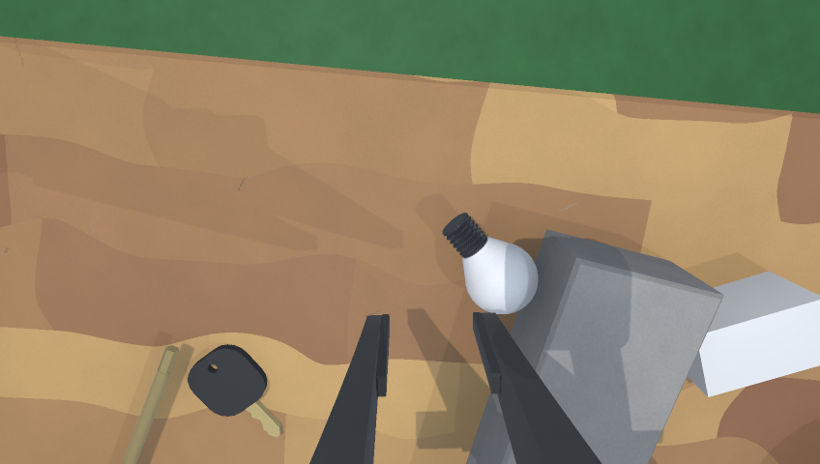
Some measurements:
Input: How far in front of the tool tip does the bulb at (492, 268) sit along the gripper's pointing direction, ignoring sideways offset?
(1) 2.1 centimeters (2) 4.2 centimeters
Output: (1)
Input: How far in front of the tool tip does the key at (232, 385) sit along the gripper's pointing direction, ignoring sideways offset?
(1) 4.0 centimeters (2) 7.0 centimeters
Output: (1)
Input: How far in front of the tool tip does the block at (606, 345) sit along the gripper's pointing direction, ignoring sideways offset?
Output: 0.7 centimeters
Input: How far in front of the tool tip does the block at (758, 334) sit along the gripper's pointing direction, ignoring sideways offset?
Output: 1.7 centimeters
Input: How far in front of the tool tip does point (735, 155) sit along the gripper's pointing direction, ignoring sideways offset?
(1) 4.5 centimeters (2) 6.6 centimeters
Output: (1)
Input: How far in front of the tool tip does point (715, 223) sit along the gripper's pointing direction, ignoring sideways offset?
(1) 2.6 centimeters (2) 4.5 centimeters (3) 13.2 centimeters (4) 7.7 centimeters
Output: (2)
